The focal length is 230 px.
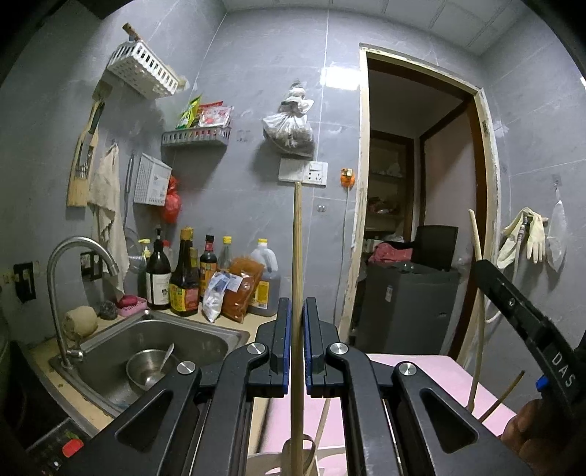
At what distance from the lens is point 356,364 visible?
7.0 centimetres

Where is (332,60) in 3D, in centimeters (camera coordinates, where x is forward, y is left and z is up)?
(73.0, -17.0, 82.4)

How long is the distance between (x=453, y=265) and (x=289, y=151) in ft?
4.116

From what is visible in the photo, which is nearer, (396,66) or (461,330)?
(396,66)

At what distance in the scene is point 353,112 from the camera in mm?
751

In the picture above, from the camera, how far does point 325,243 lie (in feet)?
2.605

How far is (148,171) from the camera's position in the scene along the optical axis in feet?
1.911

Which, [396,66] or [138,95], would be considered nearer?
[138,95]

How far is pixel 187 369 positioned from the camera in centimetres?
6.4

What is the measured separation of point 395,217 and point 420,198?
317 mm

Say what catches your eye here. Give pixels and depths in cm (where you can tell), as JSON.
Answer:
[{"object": "open doorway", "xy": [421, 205], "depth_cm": 180.5}, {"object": "curved tap", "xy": [52, 293]}, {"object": "pale slotted holder", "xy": [331, 452]}, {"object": "table", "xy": [225, 322], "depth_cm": 63.3}, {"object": "steel sink", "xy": [196, 339], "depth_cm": 55.5}, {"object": "paler chopstick", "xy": [480, 333]}]

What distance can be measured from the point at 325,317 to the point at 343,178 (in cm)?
51.5

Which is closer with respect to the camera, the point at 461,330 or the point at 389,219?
the point at 461,330

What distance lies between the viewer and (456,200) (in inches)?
49.90

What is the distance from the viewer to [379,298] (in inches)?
53.68

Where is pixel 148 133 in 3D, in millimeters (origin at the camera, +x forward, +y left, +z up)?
(590, 508, 397)

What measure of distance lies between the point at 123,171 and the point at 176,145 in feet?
0.814

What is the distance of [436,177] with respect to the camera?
1543 millimetres
